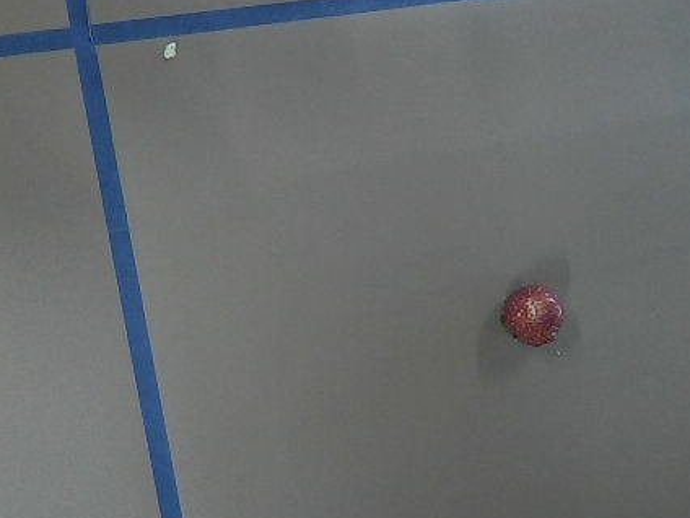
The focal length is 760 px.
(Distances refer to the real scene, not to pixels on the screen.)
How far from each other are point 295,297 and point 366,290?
37mm

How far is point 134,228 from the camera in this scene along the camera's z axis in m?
0.364

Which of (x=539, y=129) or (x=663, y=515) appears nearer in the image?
(x=539, y=129)

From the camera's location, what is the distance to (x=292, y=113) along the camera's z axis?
1.230 ft

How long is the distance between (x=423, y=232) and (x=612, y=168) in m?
0.112

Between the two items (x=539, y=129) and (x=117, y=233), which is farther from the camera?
(x=539, y=129)

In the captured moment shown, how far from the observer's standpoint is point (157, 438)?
1.221ft

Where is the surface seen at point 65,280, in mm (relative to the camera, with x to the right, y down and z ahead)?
(-132, 10, 359)

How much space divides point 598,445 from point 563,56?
0.697 feet

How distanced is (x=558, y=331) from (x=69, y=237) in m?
0.256

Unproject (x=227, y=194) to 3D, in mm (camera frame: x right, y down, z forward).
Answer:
(-58, -32, 371)

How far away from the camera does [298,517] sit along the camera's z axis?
0.388m

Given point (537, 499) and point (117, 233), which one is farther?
point (537, 499)

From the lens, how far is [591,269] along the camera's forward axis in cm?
41.1

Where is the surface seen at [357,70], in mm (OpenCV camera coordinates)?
(6, -95, 380)

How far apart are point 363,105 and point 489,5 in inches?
3.38

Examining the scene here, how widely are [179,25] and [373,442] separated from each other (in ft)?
0.753

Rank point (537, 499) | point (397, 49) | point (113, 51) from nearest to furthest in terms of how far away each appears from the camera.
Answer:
point (113, 51) → point (397, 49) → point (537, 499)

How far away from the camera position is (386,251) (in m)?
0.388

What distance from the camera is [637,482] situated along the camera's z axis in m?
0.424

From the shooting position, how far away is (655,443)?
424mm

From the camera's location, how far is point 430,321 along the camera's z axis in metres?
0.395

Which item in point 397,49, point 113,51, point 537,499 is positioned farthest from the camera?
point 537,499
